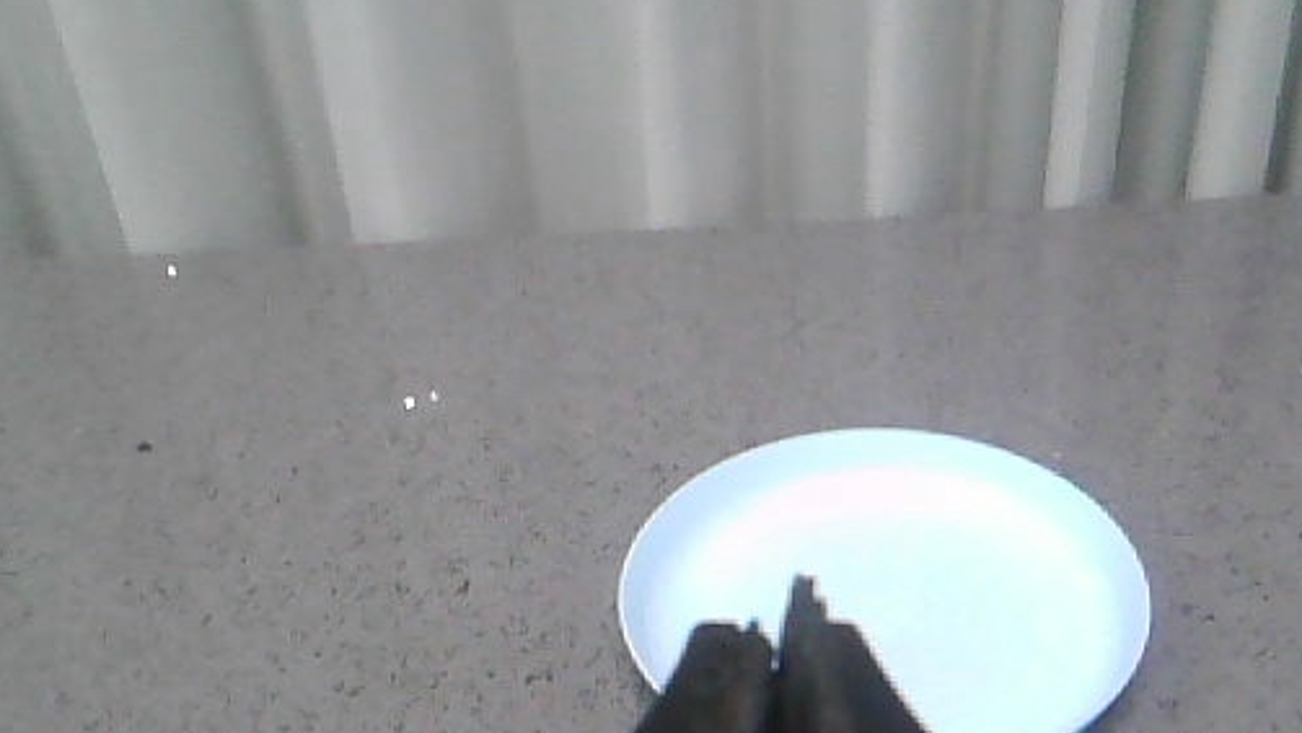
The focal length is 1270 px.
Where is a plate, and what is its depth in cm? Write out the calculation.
Location: (990, 584)
Edge pixels: (651, 515), (1138, 659)
Apparent size = √((1138 - 651)² + (659 - 515)²) = 508 px
Physical size ≈ 18.3 cm
Distance = focal length · physical size / apparent size = 1270 · 18.3 / 508 = 45.8 cm
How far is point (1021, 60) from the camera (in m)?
0.722
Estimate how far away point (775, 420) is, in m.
0.573
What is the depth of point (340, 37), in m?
0.679
